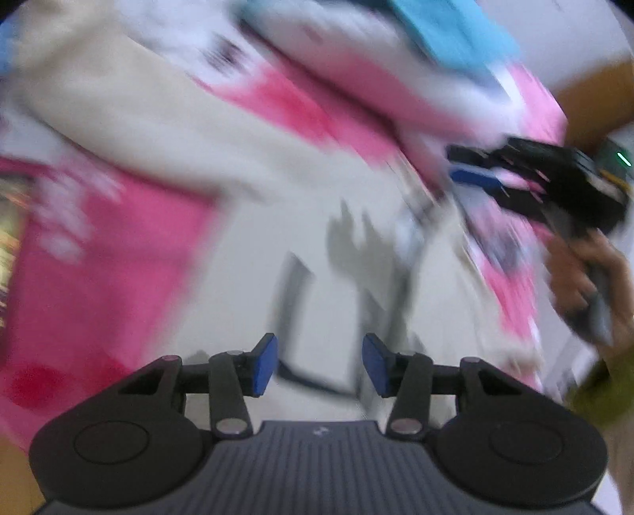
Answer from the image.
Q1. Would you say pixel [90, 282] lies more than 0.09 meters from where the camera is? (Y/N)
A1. Y.

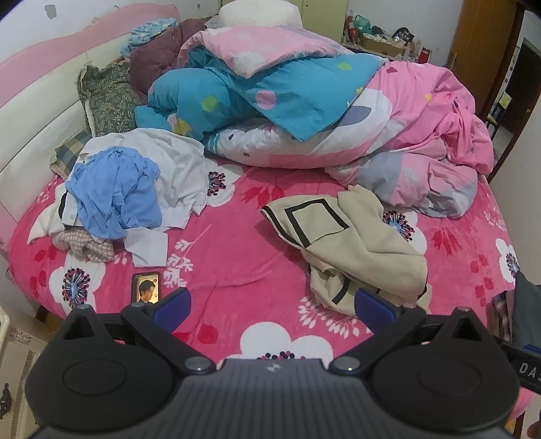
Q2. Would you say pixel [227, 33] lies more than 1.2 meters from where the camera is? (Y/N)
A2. N.

